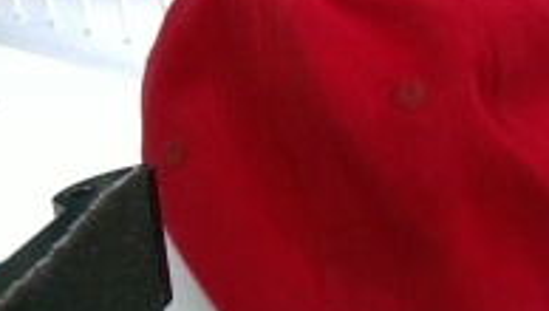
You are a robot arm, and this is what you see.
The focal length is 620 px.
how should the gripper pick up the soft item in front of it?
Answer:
pinch a fold or edge of the fabric gently so it doesn't get crushed out of shape.
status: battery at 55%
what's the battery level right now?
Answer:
the battery is at 55%.
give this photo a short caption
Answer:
gripper beside a red cap
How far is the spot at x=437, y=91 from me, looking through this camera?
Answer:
14 centimeters
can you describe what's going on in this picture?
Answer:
a red fabric cap with small stitched eyelets fills much of the view, seen very close up. a dark gripper finger pokes in from the lower left, and the background is bright white.
